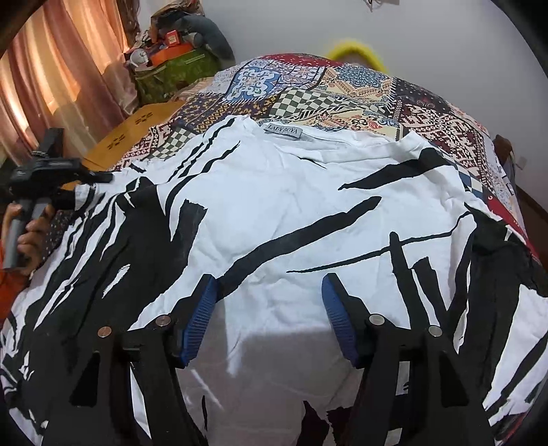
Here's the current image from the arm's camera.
closest between the point at (190, 306) and the point at (143, 131) = the point at (190, 306)
sensor-to-point at (301, 344) distance = 9 cm
the point at (260, 303) camera range = 11 cm
the point at (212, 63) depth from viewpoint = 116 cm
depth of the point at (183, 154) = 23 cm
the point at (377, 230) observed depth = 11 cm
